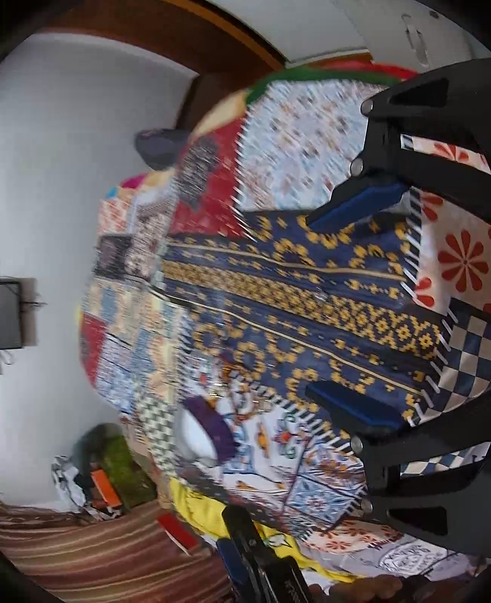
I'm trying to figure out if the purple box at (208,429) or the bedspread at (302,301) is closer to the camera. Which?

The bedspread

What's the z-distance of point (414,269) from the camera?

13.3 centimeters

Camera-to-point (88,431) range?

124.7 centimeters

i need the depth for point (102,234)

66.6 centimeters

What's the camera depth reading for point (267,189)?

17.4 centimeters

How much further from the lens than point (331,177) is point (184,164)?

13.1 centimeters

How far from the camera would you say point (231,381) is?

26.8 centimeters

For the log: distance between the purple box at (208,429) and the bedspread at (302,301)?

18.8 centimeters

